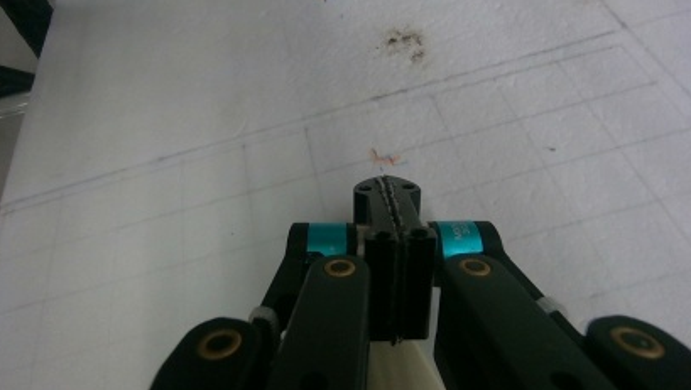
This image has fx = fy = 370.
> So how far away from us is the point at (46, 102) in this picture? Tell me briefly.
Looks like 166 millimeters.
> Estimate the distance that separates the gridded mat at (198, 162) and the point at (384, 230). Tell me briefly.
roughly 90 millimeters
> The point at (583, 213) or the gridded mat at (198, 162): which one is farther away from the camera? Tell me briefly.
Farther: the gridded mat at (198, 162)
